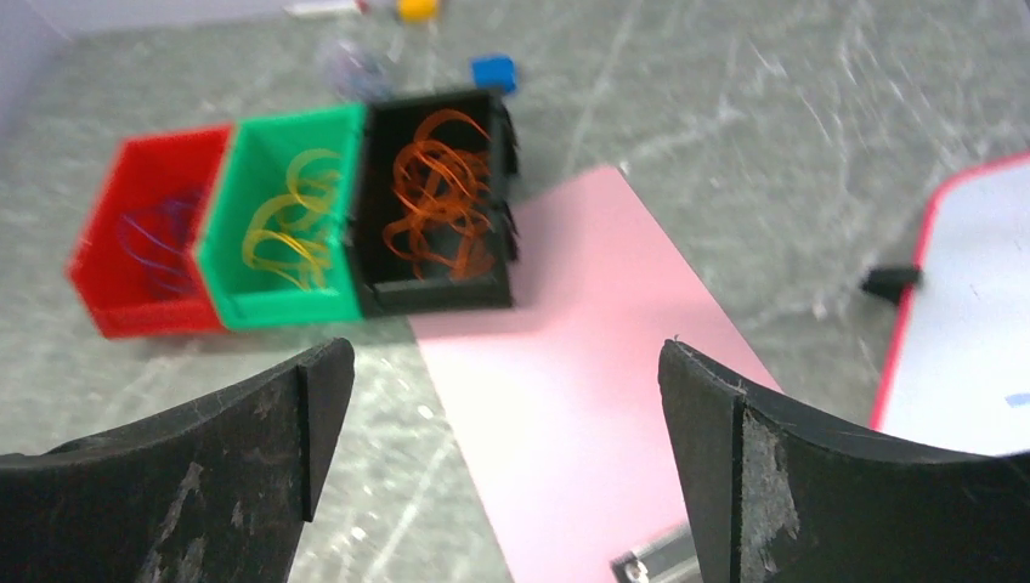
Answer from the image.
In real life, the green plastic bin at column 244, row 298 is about 0.184 m long.
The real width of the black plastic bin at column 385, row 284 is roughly 0.120 m.
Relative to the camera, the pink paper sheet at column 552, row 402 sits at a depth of 0.385 m.
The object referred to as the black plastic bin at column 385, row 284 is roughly 0.180 m long.
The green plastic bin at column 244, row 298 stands 0.079 m high.
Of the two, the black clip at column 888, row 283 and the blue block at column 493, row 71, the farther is the blue block.
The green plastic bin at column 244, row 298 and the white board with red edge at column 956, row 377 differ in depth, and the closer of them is the white board with red edge.
